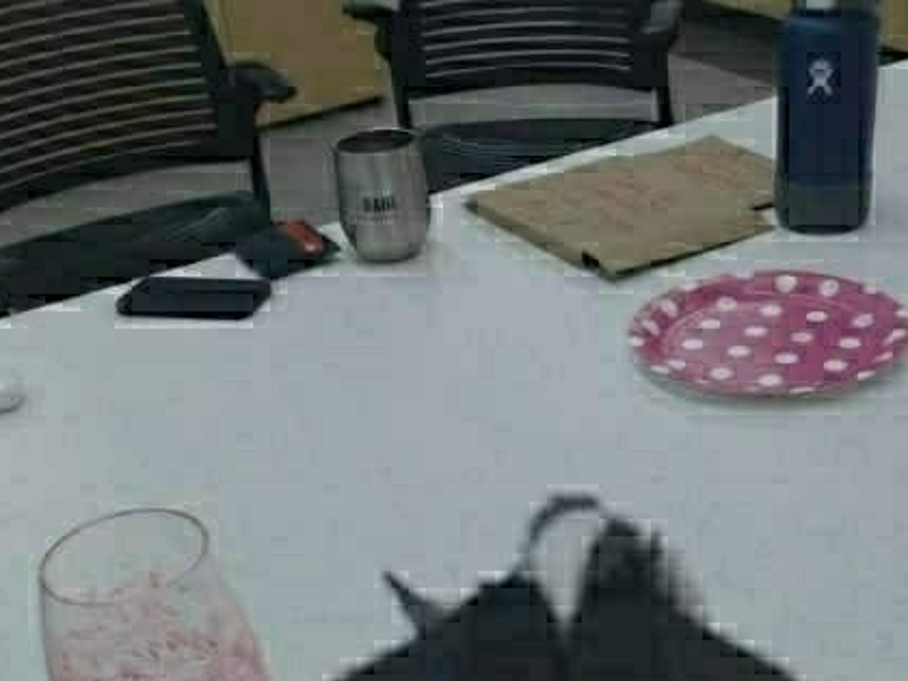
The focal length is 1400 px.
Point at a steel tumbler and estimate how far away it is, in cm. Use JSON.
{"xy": [383, 195], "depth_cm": 119.7}
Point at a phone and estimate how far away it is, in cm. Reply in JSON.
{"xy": [191, 299], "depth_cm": 118.9}
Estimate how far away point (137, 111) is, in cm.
219.7
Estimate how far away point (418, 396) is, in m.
1.027
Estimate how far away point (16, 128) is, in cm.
212.7
